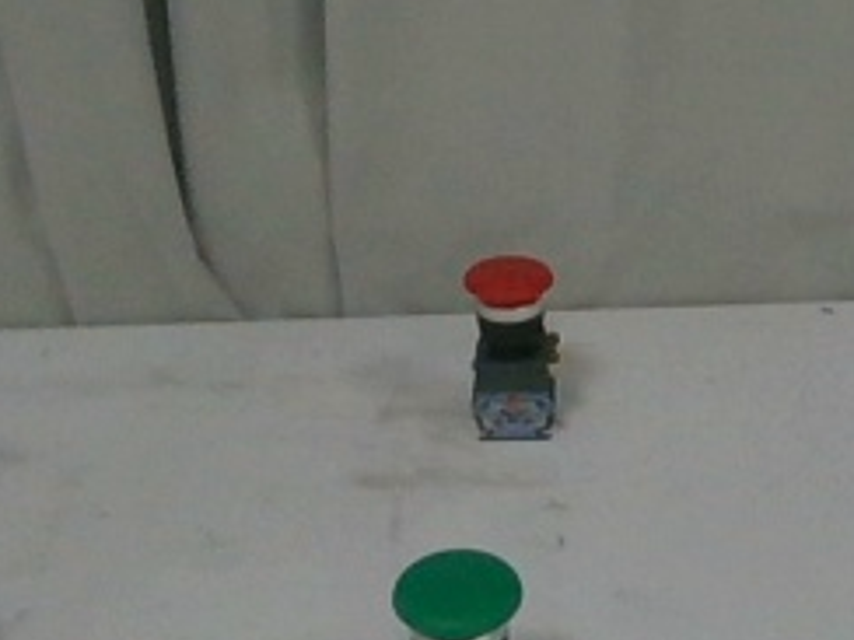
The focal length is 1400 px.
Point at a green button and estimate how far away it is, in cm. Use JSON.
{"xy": [453, 596], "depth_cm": 40.1}
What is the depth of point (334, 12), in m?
0.60
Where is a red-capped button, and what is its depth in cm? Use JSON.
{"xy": [509, 281], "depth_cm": 57.9}
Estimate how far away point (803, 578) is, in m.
0.52
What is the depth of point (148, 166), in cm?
63.9
